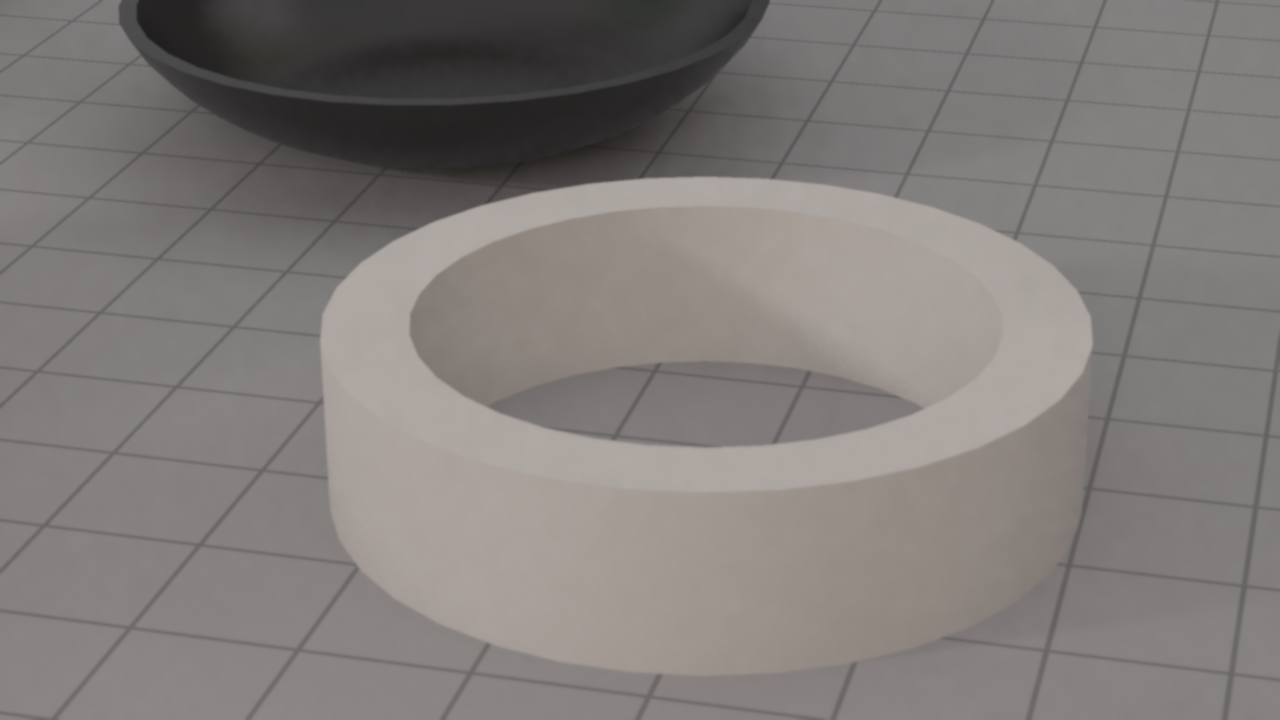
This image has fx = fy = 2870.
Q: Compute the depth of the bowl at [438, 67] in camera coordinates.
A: 51.9 cm.
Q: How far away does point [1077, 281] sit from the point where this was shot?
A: 43.8 cm.
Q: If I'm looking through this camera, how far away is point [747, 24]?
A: 48.2 cm.
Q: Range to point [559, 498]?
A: 32.7 cm.
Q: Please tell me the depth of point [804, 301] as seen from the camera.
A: 40.5 cm.
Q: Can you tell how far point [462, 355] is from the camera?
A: 39.2 cm.
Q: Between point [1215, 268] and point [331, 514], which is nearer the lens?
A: Point [331, 514].
